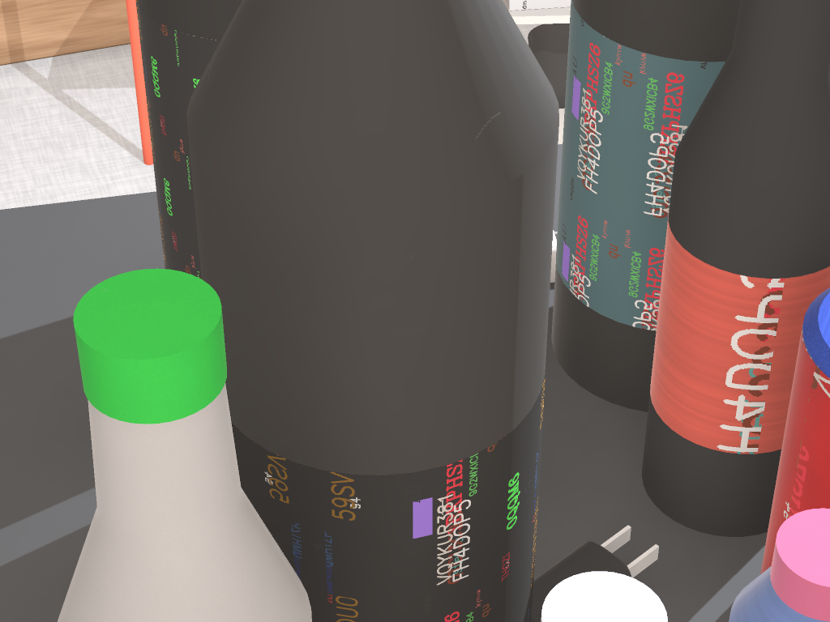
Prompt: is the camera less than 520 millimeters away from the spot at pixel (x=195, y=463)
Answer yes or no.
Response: Yes.

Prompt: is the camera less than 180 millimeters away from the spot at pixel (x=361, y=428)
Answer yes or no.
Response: No.

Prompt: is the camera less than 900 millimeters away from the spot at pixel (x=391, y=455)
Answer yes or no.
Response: Yes.

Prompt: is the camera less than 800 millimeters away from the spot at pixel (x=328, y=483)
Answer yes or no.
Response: Yes.

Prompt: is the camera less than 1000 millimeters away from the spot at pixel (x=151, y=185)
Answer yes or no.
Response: No.

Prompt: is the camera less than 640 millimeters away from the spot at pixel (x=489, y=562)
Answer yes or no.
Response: Yes.

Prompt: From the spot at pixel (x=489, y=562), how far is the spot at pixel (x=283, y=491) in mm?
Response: Around 61 millimeters.

